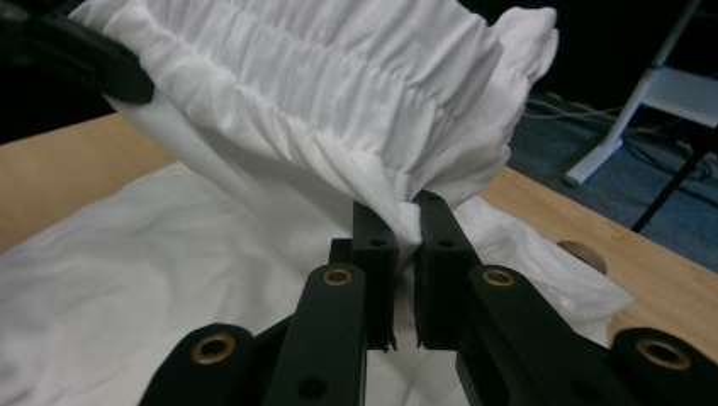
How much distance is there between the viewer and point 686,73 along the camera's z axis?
1.435m

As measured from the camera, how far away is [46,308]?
0.278m

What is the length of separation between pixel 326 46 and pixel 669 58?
1918 millimetres

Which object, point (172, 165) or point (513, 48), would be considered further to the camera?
point (172, 165)

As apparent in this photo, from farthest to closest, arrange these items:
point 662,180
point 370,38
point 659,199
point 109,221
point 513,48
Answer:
point 662,180, point 659,199, point 109,221, point 513,48, point 370,38

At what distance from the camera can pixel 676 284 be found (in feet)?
1.118

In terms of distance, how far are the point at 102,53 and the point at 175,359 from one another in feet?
0.501

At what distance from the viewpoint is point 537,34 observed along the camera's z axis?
0.434 ft

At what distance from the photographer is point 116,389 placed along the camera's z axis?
0.785 feet

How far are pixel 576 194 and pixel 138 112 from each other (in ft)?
5.294

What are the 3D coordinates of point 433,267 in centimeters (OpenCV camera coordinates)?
(1.5, 1.3, 7.6)

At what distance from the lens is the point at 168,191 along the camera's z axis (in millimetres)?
383

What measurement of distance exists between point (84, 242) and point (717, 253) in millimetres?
1745

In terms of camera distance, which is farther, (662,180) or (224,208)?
(662,180)

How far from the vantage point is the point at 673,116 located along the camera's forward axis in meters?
1.638

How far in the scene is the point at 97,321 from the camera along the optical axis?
0.272m

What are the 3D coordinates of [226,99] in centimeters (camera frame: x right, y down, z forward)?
(-4.3, -3.3, 11.9)

